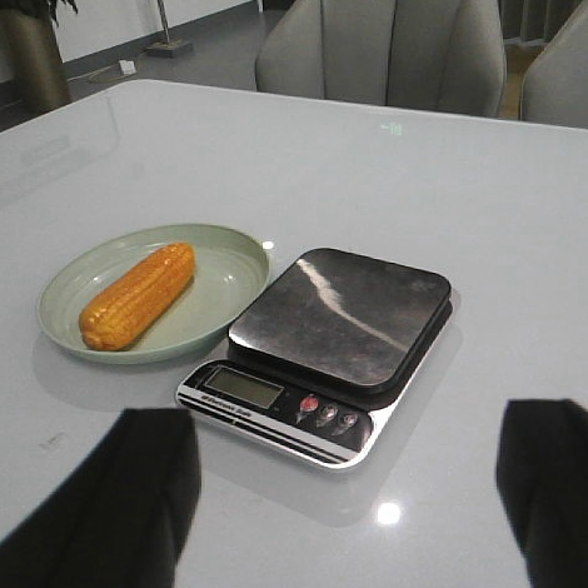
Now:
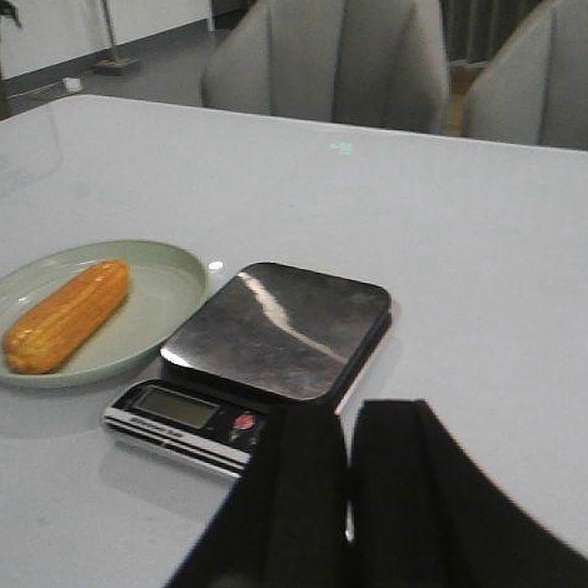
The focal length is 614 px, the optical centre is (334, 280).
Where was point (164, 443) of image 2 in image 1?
[234, 421]
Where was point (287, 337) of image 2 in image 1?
[348, 323]
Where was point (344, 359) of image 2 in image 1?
[405, 347]
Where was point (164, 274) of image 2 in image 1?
[227, 258]
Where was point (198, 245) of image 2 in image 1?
[253, 227]
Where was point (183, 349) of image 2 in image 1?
[248, 332]
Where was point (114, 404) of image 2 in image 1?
[185, 382]
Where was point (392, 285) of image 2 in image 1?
[450, 274]
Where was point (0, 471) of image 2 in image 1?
[81, 441]
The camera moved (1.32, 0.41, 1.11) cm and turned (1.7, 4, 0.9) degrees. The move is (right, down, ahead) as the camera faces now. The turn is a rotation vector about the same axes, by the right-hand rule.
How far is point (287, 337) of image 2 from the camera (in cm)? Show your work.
In image 1: (348, 323)
Lens distortion: small
Corrected for the turn = (348, 323) rotated by (-1.7, -4, -0.9) degrees = (306, 342)
Disparity in x = 306 − 287 = 19 px
Pixels from centre = 306 − 334 = -28 px
Depth = (focal length × move right − pixels from centre × move ahead) / disparity = (614 × 1.32 − (-28) × 1.11) / 19 = (810.48 − (-31.08)) / 19 = 841.56 / 19 = 44.3 cm
